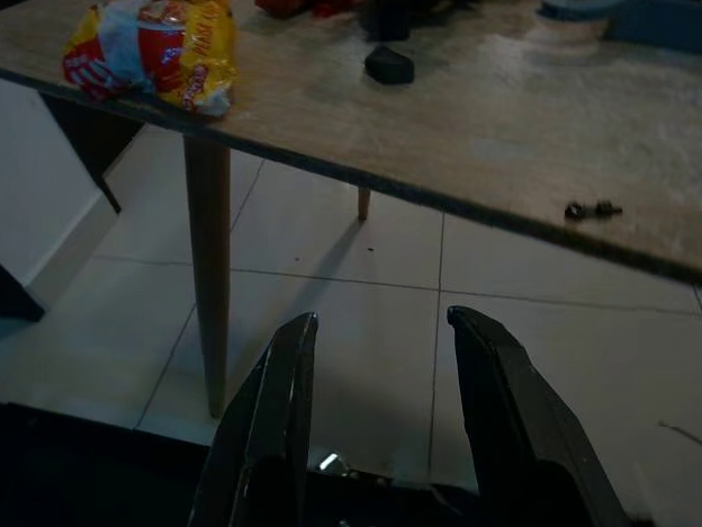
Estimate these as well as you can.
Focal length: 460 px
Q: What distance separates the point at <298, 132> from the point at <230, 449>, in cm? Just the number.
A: 19.3
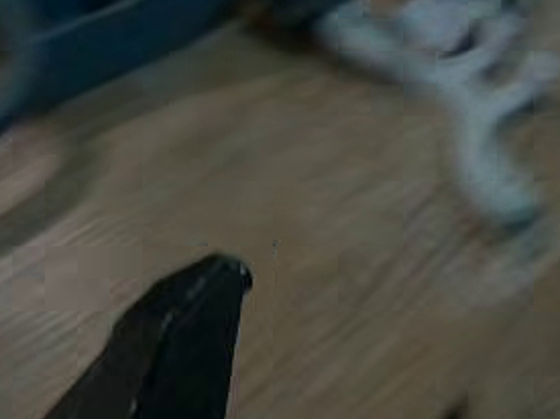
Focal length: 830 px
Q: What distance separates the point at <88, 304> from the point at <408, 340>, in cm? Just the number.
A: 8.9
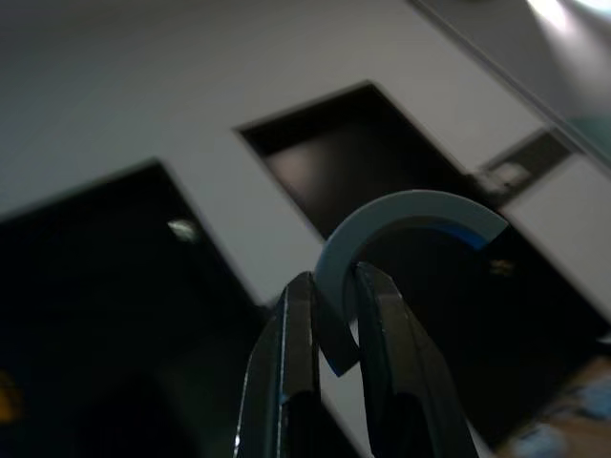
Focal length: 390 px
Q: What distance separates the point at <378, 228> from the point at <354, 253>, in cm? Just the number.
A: 1.0
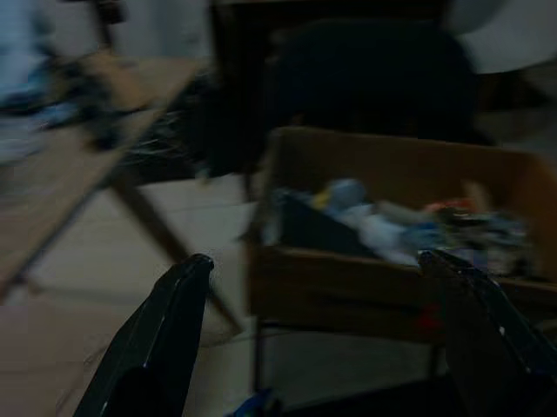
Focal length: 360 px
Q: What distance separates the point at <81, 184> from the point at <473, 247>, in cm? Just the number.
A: 58.0
